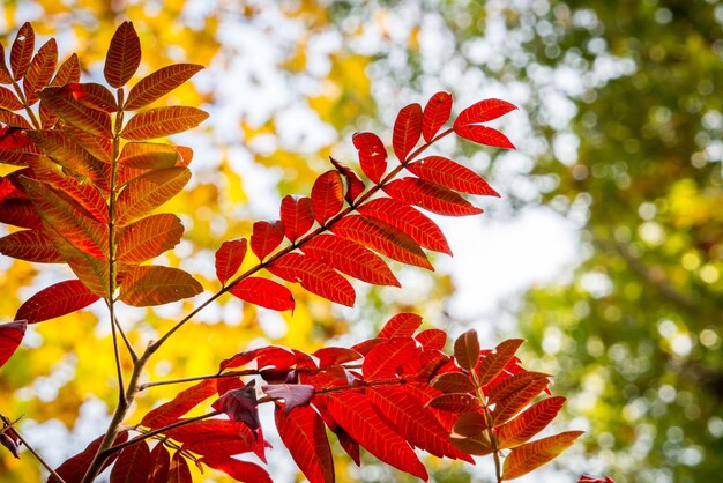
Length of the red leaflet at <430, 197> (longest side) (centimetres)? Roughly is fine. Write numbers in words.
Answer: Six centimetres
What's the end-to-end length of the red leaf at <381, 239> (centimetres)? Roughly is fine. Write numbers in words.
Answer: Six centimetres
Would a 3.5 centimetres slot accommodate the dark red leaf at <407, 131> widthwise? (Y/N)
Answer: Y
